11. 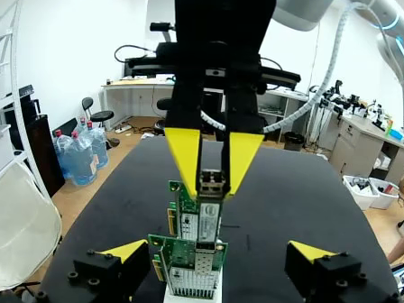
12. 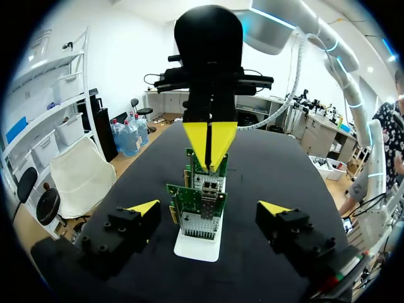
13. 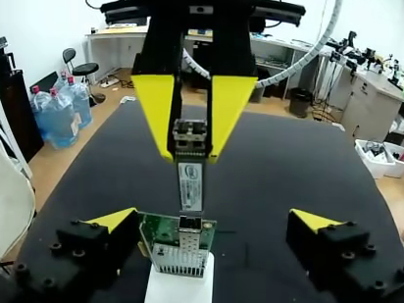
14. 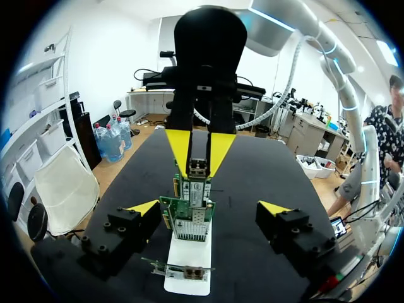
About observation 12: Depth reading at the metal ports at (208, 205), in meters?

0.13 metres

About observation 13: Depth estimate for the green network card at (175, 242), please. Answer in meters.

0.16 metres

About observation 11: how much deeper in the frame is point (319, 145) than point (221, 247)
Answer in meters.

2.08 metres

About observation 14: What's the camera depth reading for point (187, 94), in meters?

0.14 metres

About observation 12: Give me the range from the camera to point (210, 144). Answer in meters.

0.11 metres

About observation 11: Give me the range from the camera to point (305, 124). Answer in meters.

2.42 metres

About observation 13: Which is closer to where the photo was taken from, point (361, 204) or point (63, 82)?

Point (361, 204)

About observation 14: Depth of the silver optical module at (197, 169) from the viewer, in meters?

0.13 metres

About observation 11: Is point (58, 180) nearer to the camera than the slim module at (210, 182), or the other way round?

The slim module at (210, 182)

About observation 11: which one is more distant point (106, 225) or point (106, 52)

Point (106, 52)

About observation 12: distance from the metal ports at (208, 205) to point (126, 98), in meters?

2.64 metres

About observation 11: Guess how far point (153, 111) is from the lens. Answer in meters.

3.24 metres

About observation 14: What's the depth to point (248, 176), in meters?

0.41 metres

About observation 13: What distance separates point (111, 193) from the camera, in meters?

0.33 metres

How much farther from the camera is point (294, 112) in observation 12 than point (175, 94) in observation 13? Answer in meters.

1.97 metres

